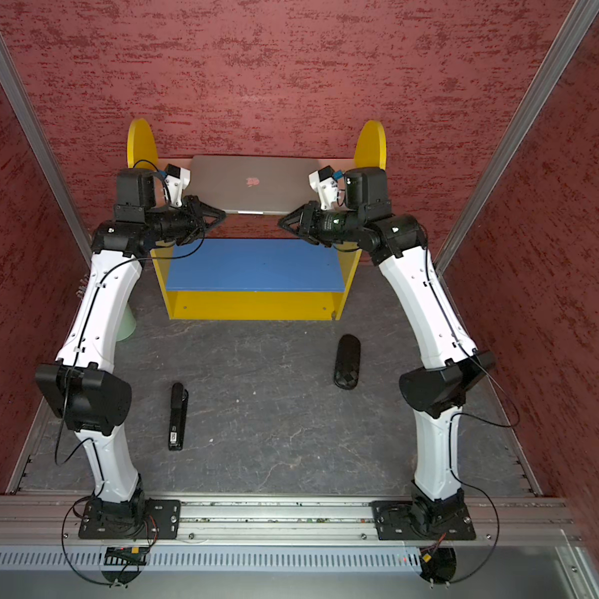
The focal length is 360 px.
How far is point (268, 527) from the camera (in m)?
0.755
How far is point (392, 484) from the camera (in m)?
0.806
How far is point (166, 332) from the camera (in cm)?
105.7
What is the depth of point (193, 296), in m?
1.128
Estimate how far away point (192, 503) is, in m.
0.789
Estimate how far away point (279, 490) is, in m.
0.797
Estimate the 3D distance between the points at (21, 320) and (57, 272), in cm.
20.8
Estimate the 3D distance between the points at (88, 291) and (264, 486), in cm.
57.4
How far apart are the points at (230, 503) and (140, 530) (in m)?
0.189
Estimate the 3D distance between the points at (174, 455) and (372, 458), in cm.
46.1
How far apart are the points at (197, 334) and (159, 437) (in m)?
0.302
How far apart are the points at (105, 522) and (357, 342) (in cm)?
73.2
